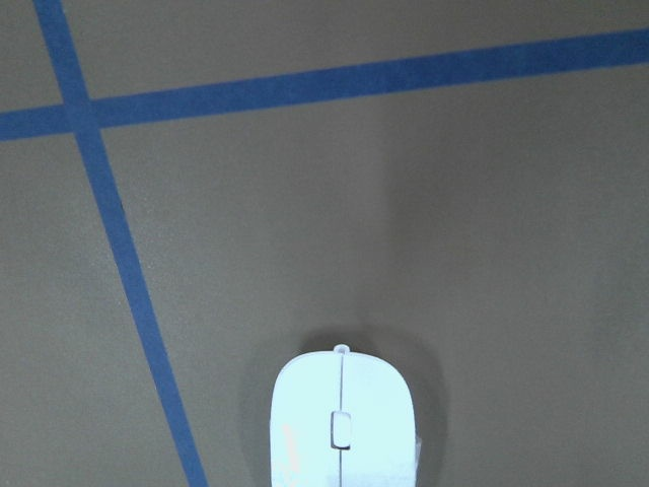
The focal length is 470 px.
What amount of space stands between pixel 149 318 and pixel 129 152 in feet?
0.22

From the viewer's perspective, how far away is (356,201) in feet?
0.52

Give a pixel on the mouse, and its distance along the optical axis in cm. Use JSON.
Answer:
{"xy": [343, 425], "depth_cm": 16.7}

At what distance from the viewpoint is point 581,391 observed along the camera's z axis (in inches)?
7.14

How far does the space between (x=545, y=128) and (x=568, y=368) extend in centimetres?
9.3

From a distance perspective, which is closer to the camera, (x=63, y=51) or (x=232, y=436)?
(x=63, y=51)

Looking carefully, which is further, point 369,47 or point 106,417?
point 106,417

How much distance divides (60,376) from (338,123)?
16.6 centimetres

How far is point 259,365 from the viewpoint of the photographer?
19.3 cm

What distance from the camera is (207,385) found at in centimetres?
20.1

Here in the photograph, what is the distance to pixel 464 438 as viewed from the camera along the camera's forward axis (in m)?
0.20

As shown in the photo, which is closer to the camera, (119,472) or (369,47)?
(369,47)

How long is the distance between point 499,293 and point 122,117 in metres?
0.14

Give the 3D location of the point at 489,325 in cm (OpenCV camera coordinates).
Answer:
(6.0, 2.9, 17.3)

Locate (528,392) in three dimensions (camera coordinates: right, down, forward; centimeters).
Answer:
(8.0, 5.8, 18.5)

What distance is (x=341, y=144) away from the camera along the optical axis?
150 mm

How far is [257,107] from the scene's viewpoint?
0.15 m

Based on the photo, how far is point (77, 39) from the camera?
147mm
